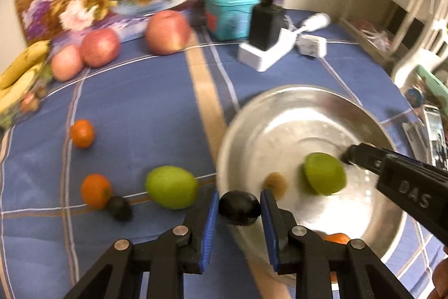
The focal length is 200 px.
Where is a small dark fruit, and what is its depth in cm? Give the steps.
Pixel: (239, 208)
Edge pixels: (239, 190), (239, 226)
Size in pixels = 226 − 190 = 36 px
True size ≈ 2.2 cm
Depth = focal length × true size / size in pixels = 200 × 2.2 / 36 = 12.2 cm
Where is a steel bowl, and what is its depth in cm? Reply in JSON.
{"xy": [297, 96], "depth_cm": 23.2}
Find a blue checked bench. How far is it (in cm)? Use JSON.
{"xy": [132, 109], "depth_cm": 22.7}
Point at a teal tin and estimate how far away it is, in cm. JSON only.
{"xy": [231, 13], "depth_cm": 27.1}
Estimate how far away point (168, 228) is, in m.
0.167
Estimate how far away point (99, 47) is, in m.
0.239
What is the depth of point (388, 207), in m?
0.179
